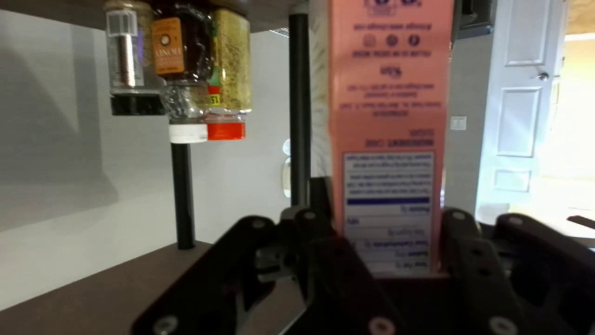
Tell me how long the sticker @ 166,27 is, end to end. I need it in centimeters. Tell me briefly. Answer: 5.2 centimeters end to end.
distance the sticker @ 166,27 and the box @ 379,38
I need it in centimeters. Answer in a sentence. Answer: That's roughly 29.3 centimeters.
